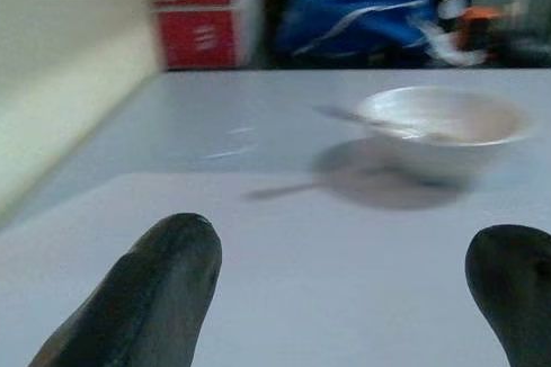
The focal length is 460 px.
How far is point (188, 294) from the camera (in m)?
0.083
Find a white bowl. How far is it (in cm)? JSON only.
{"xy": [420, 141], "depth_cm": 37.9}
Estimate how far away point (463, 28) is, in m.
0.887
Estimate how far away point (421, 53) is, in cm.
87.7
